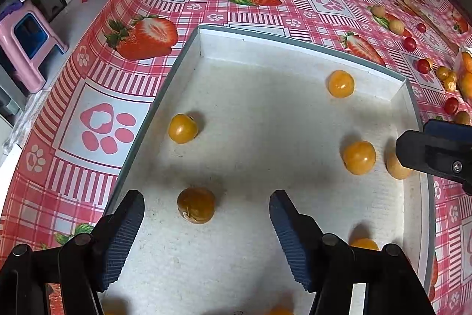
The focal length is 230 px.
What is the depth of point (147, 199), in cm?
14.7
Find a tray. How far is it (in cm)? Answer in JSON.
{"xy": [278, 44], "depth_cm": 18.3}
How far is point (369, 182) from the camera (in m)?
0.142
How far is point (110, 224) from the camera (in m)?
0.082
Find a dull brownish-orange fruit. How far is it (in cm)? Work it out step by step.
Pixel: (196, 205)
Edges: (177, 204), (215, 206)
Size in the image = √((215 - 177)² + (206 - 204)²) = 38 px
Physical size ≈ 2.2 cm
Distance from the camera = focal length × physical size / size in the image = 230 × 2.2 / 38 = 13.3 cm
